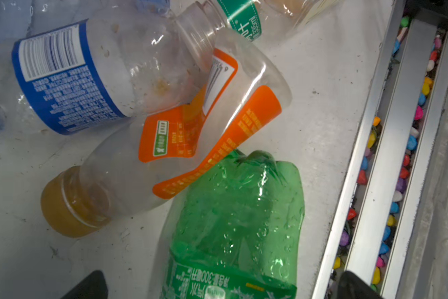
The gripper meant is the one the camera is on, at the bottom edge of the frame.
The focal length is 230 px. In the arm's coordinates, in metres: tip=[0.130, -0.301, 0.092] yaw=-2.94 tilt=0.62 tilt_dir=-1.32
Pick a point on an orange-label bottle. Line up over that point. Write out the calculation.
Orange-label bottle: at (186, 151)
Going straight down, the gripper lands at: (224, 264)
Offset right in the picture ≈ -0.018 m
Offset up in the picture ≈ 0.056 m
Picture right, in the arm's axes = (cos(yaw), sin(yaw)) = (cos(-2.94), sin(-2.94)) = (-0.980, -0.200)
Picture up, in the arm's axes = (-sin(yaw), cos(yaw)) = (0.200, -0.980)
Move = offset right × picture right + offset up × picture up = -0.018 × (-0.980, -0.200) + 0.056 × (0.200, -0.980) = (0.029, -0.051) m
Goal = tip + move = (0.130, -0.301) + (0.029, -0.051) = (0.159, -0.352) m
Length of the move = √(0.029² + (-0.051)²) = 0.059 m
Lined up before the move (within 0.02 m)? 0.059 ≥ 0.02, so no
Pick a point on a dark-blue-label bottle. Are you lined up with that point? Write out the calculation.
Dark-blue-label bottle: at (70, 77)
Going straight down, the gripper lands at: (224, 264)
Offset right in the picture ≈ -0.084 m
Offset up in the picture ≈ 0.095 m
Picture right, in the arm's axes = (cos(yaw), sin(yaw)) = (cos(-2.94), sin(-2.94)) = (-0.980, -0.200)
Picture up, in the arm's axes = (-sin(yaw), cos(yaw)) = (0.200, -0.980)
Move = offset right × picture right + offset up × picture up = -0.084 × (-0.980, -0.200) + 0.095 × (0.200, -0.980) = (0.101, -0.076) m
Goal = tip + move = (0.130, -0.301) + (0.101, -0.076) = (0.231, -0.377) m
Length of the move = √(0.101² + (-0.076)²) = 0.126 m
Lined up (within 0.02 m)? 0.126 ≥ 0.02, so no
